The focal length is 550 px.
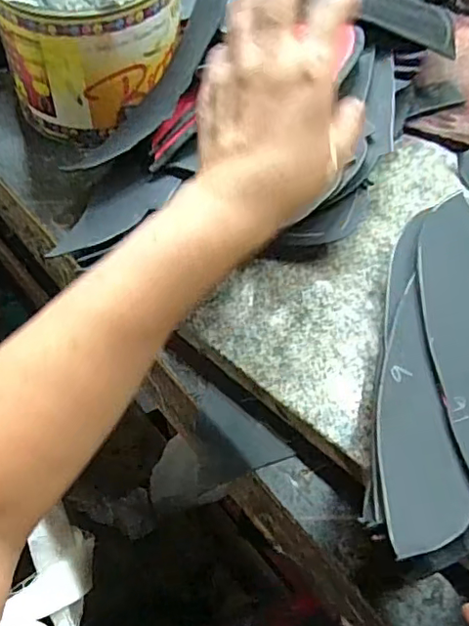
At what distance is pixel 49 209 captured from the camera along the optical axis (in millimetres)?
459

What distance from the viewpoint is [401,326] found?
0.361 m

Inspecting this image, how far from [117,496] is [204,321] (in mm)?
774

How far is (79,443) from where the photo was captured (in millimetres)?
265

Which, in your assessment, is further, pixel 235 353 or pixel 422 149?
pixel 422 149

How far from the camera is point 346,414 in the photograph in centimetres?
34.6

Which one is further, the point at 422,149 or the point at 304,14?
the point at 422,149

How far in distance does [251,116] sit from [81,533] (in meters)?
0.392

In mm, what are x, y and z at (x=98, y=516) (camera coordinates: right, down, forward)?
(-266, 396, 997)

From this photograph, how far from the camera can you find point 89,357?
0.259 metres

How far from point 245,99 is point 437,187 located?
21.6 cm

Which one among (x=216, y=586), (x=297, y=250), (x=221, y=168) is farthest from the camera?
(x=216, y=586)

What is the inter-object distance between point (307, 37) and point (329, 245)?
0.468 feet

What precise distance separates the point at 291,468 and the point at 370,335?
10.6 centimetres

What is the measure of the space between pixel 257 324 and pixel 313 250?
77mm

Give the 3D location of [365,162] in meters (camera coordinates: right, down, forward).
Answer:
(0.091, -0.101, 0.440)

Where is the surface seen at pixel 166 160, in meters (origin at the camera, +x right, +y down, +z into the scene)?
(-0.053, -0.109, 0.443)

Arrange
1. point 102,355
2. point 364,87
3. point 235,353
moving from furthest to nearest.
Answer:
point 364,87 → point 235,353 → point 102,355

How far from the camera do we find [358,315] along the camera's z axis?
0.395 meters

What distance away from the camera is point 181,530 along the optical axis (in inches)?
37.81

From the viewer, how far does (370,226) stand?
1.469 feet

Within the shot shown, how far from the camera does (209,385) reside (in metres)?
0.375
